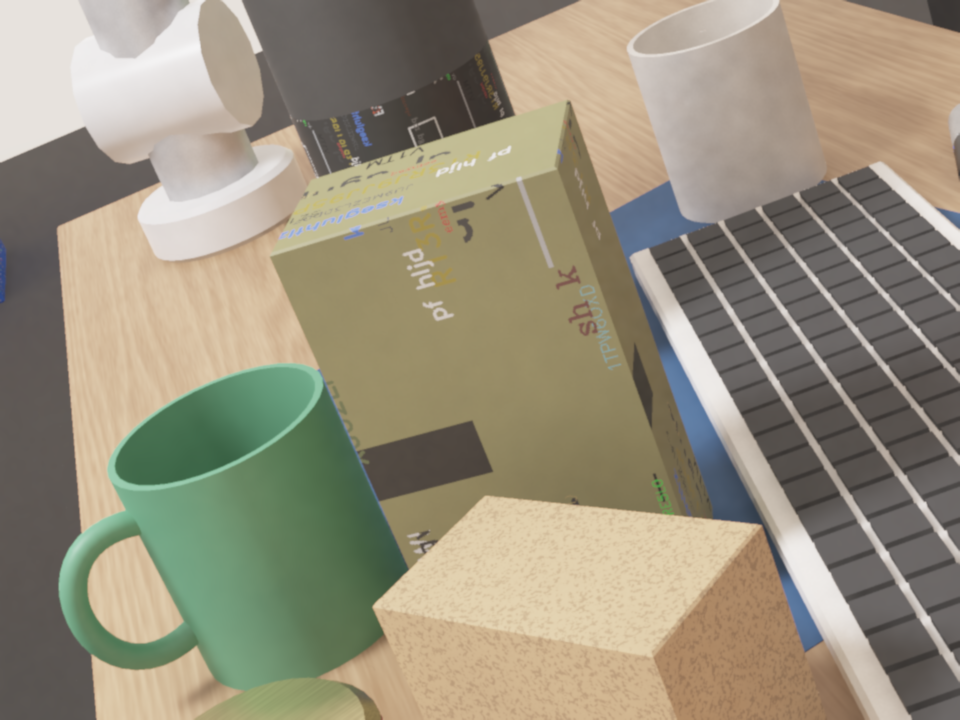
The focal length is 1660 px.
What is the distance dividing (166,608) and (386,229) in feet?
0.837

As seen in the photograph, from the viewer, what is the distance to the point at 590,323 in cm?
50.4

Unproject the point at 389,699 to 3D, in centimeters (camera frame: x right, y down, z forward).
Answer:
(-3.1, 11.6, 56.9)

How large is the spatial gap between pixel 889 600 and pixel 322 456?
0.202 meters

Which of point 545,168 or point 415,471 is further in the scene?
point 415,471

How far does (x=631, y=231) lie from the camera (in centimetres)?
86.7

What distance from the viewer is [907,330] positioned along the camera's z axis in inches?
24.89

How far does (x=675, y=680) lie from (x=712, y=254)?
37.5 centimetres

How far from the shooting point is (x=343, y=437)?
601 mm

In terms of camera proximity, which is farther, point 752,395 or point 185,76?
point 185,76

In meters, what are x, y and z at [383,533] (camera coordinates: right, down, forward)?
(-0.036, 0.064, 0.614)

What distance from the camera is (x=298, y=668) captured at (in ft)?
1.949

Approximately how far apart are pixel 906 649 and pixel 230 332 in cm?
55.6

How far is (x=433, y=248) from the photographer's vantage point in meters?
0.498

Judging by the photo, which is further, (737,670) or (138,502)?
(138,502)

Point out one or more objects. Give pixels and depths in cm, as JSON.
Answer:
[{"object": "box", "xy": [486, 331], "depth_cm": 50.9}]

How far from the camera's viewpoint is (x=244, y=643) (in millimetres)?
591

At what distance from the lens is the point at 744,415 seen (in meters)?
0.619
